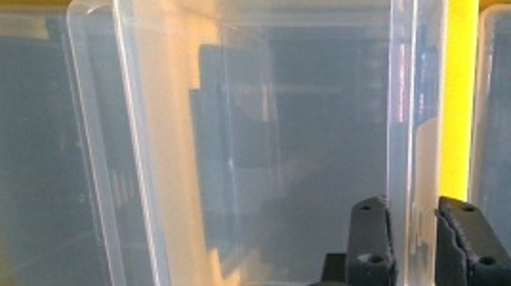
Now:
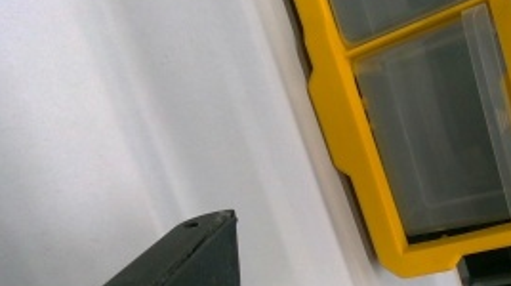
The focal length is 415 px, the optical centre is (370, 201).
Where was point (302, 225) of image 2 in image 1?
out of view
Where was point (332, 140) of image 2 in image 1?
out of view
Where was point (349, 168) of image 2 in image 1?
out of view
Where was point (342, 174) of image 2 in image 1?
out of view
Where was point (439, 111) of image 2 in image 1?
[45, 140]
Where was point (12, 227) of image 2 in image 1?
out of view
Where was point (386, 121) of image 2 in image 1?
out of view
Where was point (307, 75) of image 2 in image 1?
out of view
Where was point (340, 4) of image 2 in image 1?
out of view
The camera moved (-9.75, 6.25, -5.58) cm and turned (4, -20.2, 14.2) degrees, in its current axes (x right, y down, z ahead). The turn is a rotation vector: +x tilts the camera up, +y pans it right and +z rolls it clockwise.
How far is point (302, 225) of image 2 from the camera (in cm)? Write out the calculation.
Match in image 1: out of view, so can't triangulate
Depth ≈ 20.5 cm
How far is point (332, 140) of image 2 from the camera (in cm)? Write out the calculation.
Match in image 1: out of view, so can't triangulate
Depth ≈ 24.3 cm
